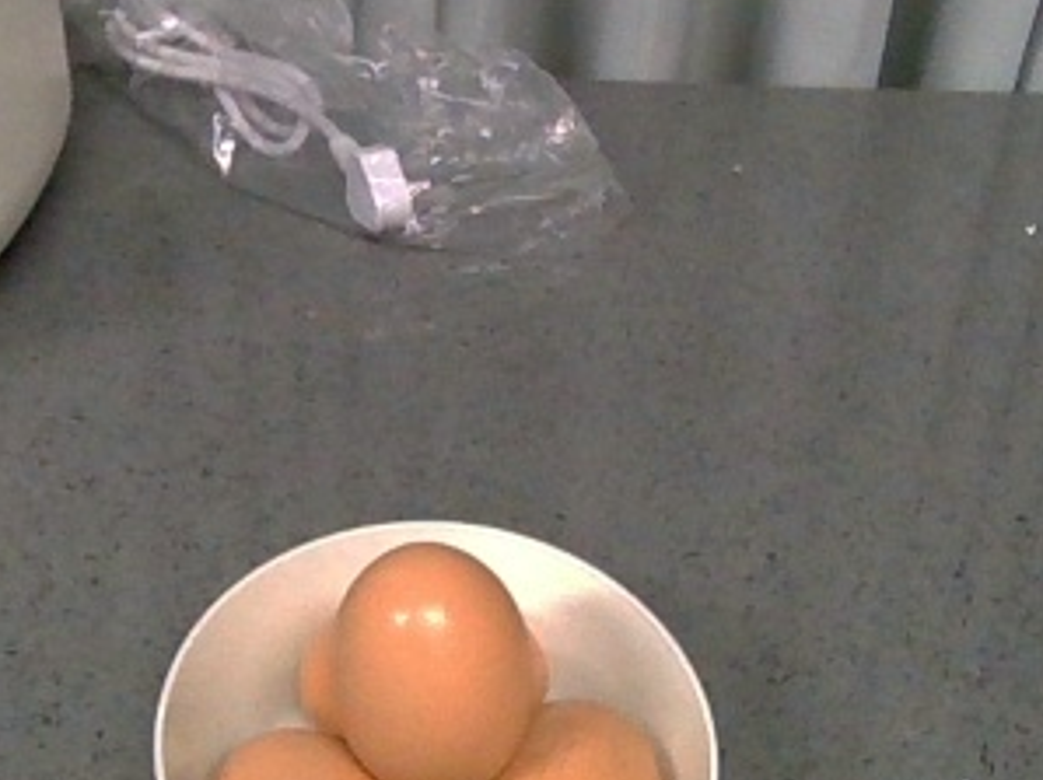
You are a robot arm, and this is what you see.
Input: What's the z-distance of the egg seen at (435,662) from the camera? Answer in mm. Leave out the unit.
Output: 275
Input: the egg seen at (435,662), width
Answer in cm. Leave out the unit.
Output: 4.6
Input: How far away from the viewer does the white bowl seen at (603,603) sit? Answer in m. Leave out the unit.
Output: 0.327
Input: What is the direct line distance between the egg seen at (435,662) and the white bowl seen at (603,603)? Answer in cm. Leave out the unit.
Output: 6.7
